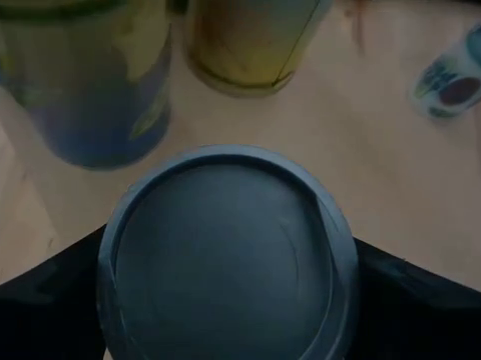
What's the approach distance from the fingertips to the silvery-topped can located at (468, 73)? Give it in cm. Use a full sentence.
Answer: The remaining forward travel before the fingers are even with the silvery-topped can located at (468, 73) is 22.1cm.
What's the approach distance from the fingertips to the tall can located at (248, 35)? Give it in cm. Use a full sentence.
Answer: The remaining forward travel before the fingers are even with the tall can located at (248, 35) is 5.2cm.
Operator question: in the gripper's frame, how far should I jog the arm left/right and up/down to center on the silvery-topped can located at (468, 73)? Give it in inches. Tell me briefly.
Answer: You'd move 9.7in right and 2.0in up.
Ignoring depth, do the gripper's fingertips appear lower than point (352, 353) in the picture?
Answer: No.
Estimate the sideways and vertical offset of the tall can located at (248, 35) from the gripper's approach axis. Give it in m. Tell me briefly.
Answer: You'd move 0.012m right and 0.068m up.
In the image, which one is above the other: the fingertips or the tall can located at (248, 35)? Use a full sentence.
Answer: The tall can located at (248, 35) appears above the fingertips in the image.
